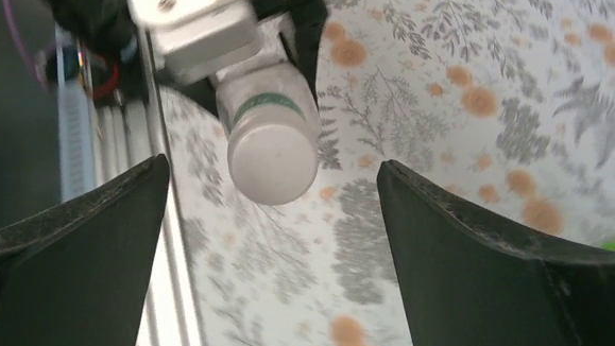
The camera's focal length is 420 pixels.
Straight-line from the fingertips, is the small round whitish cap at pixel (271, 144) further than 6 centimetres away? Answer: no
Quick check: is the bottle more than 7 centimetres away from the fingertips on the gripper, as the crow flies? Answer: no
